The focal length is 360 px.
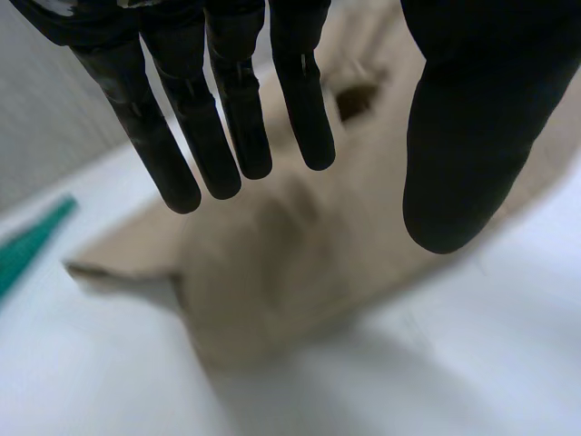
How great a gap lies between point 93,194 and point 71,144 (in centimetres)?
20.3

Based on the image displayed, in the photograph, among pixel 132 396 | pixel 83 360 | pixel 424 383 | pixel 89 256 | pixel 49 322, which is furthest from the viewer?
pixel 89 256

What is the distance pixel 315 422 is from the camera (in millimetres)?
163

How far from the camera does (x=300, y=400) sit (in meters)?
0.18

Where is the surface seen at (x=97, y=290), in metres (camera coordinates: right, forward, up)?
(-0.163, 0.297, -0.058)

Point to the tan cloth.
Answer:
(290, 272)

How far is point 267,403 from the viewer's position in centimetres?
17.8

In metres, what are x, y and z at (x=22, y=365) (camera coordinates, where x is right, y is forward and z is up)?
(-0.193, 0.253, -0.103)

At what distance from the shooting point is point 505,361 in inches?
6.35

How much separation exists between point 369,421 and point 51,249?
387 mm

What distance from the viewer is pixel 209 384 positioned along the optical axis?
0.19 meters

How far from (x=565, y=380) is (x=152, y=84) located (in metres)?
0.74

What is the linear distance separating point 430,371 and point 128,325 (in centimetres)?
19.8

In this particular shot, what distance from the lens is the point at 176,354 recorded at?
0.710 ft

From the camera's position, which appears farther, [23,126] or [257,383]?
[23,126]

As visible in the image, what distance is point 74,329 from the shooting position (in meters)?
0.27

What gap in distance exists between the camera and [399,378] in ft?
0.55

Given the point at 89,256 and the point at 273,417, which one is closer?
the point at 273,417
